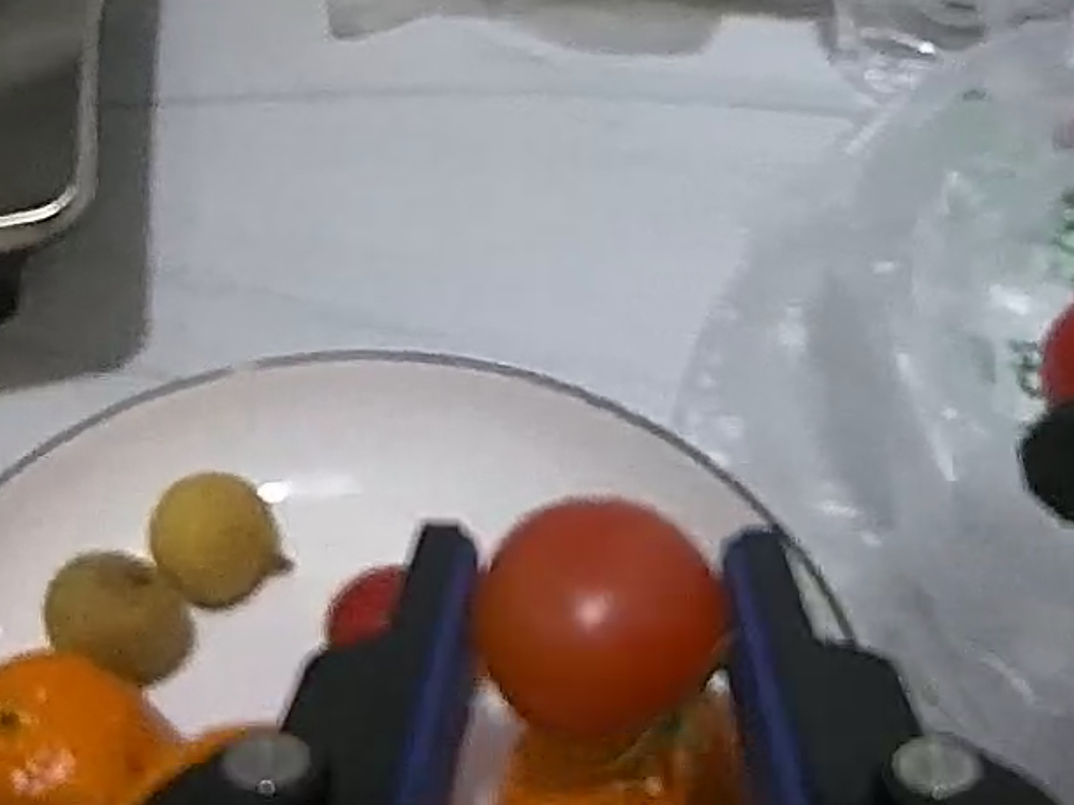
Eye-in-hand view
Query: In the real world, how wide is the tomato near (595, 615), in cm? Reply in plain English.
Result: A grasp on the tomato near (595, 615) requires a jaw opening of about 2.6 centimeters.
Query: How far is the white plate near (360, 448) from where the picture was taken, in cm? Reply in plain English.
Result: The distance from the camera to the white plate near (360, 448) is 22.0 centimeters.
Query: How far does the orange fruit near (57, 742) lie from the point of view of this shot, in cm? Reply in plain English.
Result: From the viewpoint of this photo, the orange fruit near (57, 742) is 14.0 centimeters away.
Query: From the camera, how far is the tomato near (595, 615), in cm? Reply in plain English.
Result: The distance from the camera to the tomato near (595, 615) is 10.6 centimeters.
